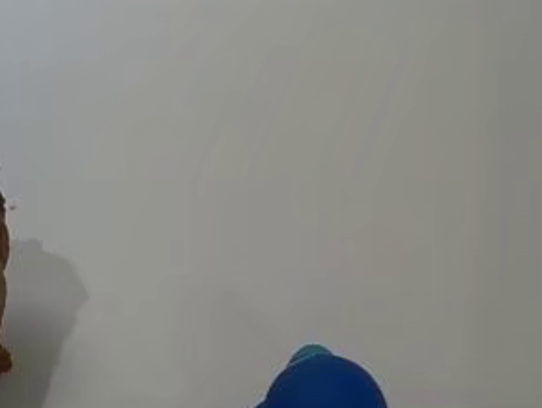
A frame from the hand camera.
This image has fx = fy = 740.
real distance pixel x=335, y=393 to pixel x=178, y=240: 86 millimeters
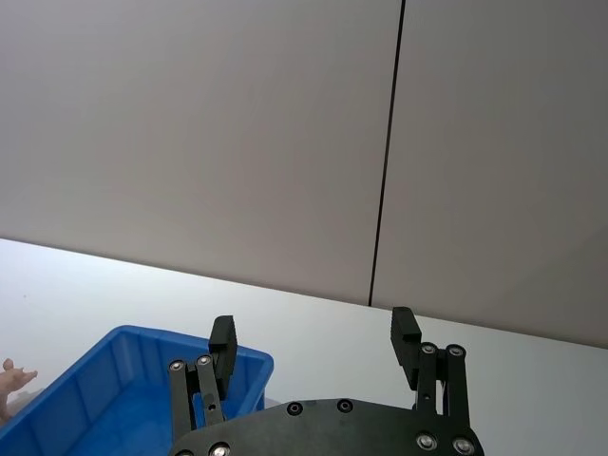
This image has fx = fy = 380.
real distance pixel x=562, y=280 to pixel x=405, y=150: 262 millimeters
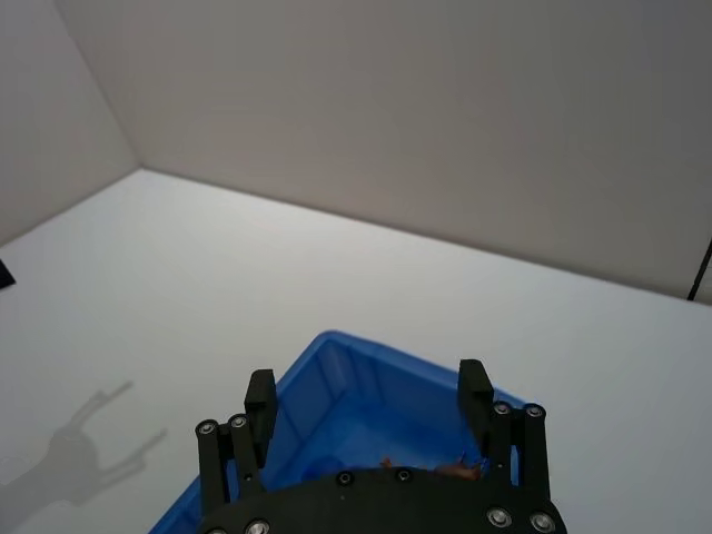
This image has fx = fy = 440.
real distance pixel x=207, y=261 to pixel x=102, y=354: 174 millimeters
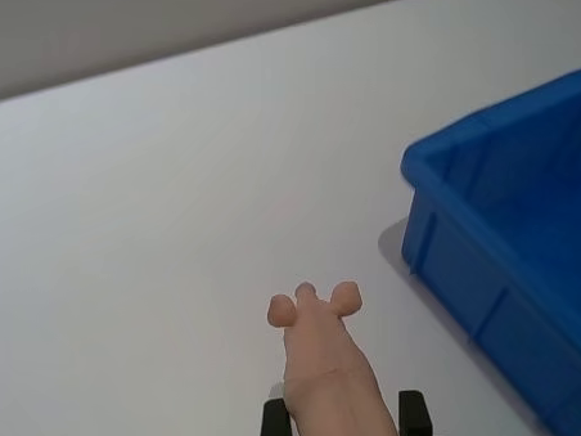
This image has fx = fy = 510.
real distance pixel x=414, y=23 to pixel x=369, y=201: 204 millimeters
